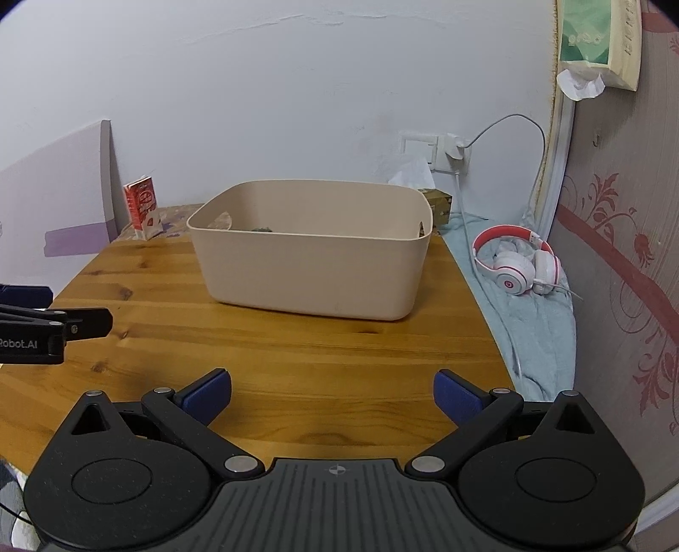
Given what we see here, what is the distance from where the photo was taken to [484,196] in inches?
29.04

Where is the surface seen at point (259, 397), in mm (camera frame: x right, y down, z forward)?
(-76, 100, 302)

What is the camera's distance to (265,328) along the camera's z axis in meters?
0.39

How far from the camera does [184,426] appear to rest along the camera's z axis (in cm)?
6.9

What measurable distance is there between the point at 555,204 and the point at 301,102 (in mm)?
691

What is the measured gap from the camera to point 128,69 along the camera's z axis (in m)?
0.55

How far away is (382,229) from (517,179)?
1.593 ft

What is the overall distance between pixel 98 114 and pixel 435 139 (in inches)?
37.35

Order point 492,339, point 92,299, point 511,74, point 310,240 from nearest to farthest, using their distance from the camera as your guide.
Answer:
point 310,240 → point 492,339 → point 92,299 → point 511,74

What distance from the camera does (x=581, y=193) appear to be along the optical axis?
555 mm

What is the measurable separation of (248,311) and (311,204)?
0.701 ft

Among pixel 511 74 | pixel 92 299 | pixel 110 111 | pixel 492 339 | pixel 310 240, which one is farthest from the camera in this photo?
pixel 110 111

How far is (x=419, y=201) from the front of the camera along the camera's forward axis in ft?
1.46

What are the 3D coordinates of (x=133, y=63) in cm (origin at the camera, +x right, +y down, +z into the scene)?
(-53.9, -62.6, 53.7)

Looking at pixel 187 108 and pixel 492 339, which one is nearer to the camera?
pixel 492 339

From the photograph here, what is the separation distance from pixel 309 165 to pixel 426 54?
1.309ft

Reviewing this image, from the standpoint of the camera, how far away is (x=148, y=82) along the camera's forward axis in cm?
57.8

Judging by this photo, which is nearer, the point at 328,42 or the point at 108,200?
the point at 328,42

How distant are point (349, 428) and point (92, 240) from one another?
93.0cm

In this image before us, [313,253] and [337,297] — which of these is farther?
[337,297]

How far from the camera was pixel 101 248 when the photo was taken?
75.4 centimetres

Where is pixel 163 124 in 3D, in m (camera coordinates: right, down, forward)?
(-0.455, -0.459, 0.655)

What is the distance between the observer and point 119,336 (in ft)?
1.20
